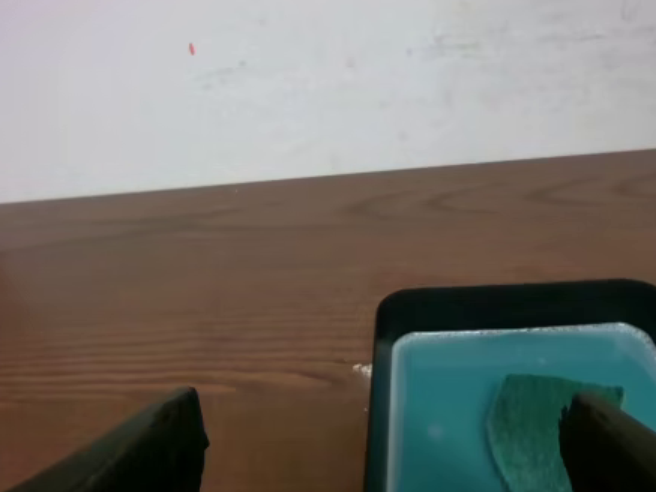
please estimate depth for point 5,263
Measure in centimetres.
Approx. 53.2 centimetres.

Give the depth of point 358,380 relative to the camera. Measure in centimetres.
Approx. 31.8 centimetres.

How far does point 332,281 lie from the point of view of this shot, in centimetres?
Approx. 41.9 centimetres.

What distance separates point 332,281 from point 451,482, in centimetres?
Approx. 20.8 centimetres.

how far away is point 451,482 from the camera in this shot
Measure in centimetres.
Approx. 24.0 centimetres.

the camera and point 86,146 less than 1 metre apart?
Yes.

